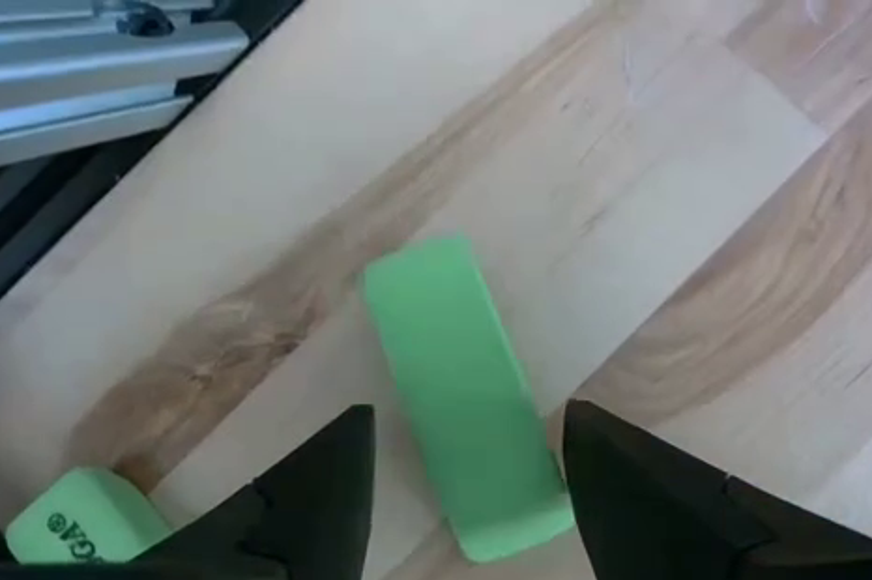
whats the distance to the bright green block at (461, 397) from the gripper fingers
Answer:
1.3 centimetres
